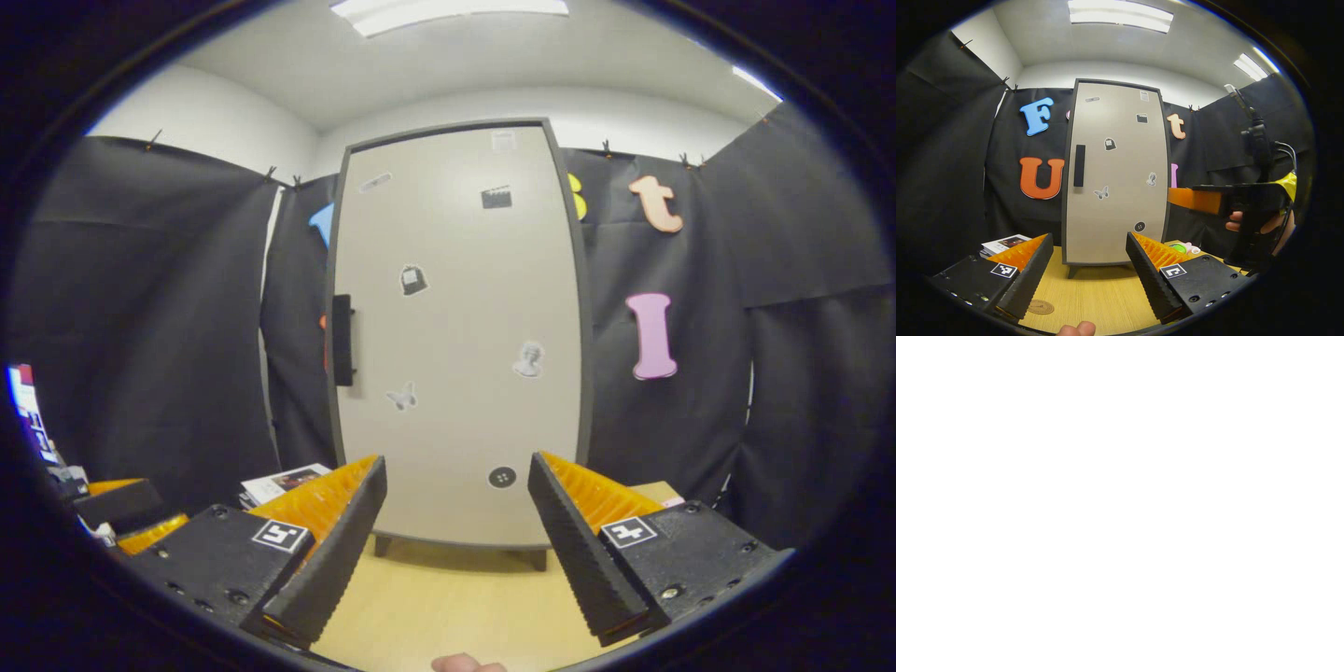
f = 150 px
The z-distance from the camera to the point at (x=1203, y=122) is 118.0 cm.
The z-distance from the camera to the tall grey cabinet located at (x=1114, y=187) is 47.2 cm.
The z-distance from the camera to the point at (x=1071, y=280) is 40.9 cm.
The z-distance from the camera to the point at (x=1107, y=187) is 46.6 cm.
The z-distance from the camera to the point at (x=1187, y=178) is 109.5 cm.
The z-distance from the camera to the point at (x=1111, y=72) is 153.4 cm.
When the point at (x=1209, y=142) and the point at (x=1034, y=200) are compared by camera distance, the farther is the point at (x=1209, y=142).
